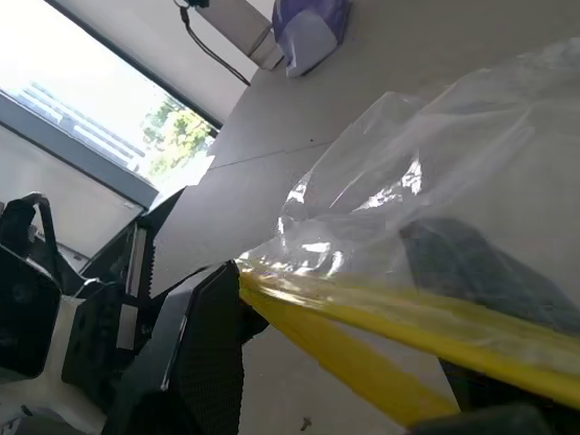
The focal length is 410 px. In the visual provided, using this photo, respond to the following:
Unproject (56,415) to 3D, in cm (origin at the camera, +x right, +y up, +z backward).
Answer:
(-9.9, -8.4, -17.0)

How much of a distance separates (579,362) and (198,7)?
725mm

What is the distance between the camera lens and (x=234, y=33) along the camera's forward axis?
691 mm

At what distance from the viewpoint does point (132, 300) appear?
0.609 ft

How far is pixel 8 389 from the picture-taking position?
6.16 inches

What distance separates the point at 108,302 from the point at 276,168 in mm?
289

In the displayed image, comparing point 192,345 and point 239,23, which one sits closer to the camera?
point 192,345

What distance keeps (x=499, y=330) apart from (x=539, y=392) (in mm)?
17

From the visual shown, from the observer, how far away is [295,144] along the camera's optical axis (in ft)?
1.457

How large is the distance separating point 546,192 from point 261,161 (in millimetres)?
361

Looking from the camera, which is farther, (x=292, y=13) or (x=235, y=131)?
(x=235, y=131)

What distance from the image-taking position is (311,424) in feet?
0.668

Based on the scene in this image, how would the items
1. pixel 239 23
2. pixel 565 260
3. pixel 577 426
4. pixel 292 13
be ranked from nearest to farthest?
pixel 577 426 < pixel 565 260 < pixel 292 13 < pixel 239 23

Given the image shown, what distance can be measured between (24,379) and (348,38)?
0.491 m

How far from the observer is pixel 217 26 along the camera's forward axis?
68.4cm

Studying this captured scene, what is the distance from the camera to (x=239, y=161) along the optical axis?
570mm

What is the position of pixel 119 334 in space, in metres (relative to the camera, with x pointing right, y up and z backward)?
(-0.074, -0.051, -0.177)

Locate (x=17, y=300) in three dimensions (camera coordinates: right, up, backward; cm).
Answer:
(-10.3, -3.1, -15.1)

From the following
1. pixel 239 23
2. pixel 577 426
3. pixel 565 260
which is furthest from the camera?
pixel 239 23

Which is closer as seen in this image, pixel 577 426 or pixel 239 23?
pixel 577 426

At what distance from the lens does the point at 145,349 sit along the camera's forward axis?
2.93 inches

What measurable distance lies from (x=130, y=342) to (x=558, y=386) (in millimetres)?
165

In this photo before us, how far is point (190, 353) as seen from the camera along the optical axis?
7.3 cm
